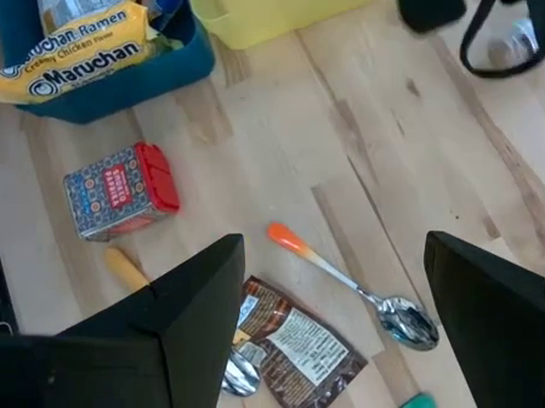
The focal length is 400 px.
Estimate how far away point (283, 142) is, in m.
0.379
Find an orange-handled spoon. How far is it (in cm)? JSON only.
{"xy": [403, 318], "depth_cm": 31.9}
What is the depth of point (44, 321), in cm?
38.0
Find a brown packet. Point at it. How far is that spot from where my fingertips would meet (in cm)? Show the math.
Where the fingertips would meet: at (344, 253), depth: about 10.9 cm
Brown packet: at (310, 363), depth: about 33.4 cm
Forward = object depth - fingertip depth = 33.4 - 10.9 = 22.5 cm
Right of the fingertips: about -0.7 cm
Down from the fingertips: about 13.2 cm
Straight-line distance = sqrt(forward^2 + right^2 + down^2) = sqrt(22.5^2 + (-0.7)^2 + 13.2^2) = 26.1 cm
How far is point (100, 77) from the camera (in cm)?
33.4
